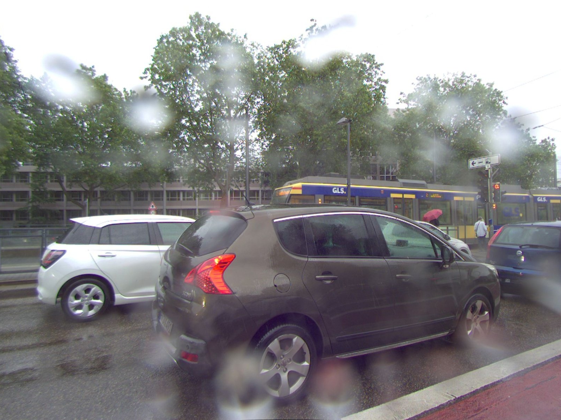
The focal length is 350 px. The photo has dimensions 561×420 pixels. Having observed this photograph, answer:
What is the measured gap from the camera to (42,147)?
41.4 m

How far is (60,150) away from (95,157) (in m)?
3.92

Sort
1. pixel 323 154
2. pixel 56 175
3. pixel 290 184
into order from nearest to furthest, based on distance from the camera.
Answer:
pixel 290 184, pixel 323 154, pixel 56 175

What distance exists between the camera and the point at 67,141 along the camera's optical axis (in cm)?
4349

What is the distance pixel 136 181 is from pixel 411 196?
49.0m

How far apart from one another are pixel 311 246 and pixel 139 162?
54.3 meters

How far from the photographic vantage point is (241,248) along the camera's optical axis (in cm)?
273

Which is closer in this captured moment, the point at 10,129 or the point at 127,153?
the point at 10,129

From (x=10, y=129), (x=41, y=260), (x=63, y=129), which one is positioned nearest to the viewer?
(x=41, y=260)

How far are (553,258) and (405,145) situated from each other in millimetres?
43888

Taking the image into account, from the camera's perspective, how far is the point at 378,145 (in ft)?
141

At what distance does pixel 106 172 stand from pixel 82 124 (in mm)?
6842

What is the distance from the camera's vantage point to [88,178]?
44.4 metres

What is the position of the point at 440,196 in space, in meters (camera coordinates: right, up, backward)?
(8.16, 0.66, -17.49)

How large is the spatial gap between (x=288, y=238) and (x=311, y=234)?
0.20m

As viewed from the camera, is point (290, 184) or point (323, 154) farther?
point (323, 154)

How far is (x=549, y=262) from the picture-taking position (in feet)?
18.8

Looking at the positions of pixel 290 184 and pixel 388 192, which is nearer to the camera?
pixel 290 184

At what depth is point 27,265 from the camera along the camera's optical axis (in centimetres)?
731

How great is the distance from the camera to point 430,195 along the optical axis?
17.3 m

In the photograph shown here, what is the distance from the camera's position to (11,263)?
8.42 m

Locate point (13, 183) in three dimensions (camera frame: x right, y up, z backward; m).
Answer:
(-44.66, 4.21, -58.74)

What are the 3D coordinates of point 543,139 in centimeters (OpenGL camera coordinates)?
(5185, 1334, -6718)
